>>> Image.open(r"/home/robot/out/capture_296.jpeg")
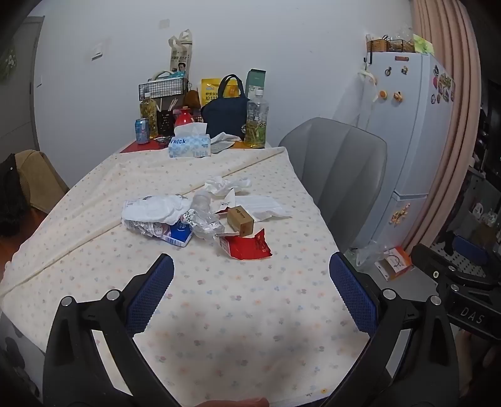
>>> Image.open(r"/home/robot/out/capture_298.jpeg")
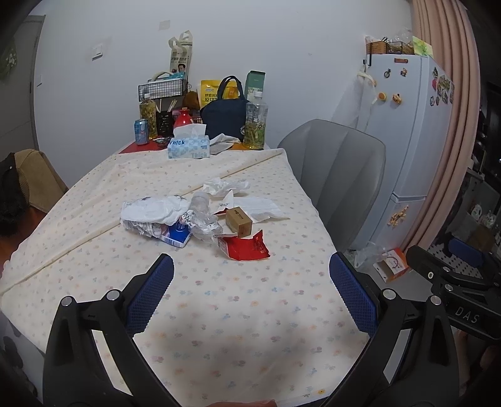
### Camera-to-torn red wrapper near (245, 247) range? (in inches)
~11.9 inches

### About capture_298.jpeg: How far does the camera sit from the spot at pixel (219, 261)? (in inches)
~10.7 inches

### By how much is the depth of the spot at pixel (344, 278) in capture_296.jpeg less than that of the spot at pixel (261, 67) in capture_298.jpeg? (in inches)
32.9 inches

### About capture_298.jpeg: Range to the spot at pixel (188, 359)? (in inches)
~5.7 inches

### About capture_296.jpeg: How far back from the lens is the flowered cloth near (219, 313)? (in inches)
~7.9 inches

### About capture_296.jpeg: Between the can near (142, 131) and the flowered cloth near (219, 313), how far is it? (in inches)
~31.2 inches

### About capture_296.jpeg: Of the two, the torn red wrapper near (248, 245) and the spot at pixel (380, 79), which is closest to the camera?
The torn red wrapper near (248, 245)

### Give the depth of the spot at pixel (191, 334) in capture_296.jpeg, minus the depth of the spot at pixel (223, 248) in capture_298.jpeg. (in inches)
-4.0 inches

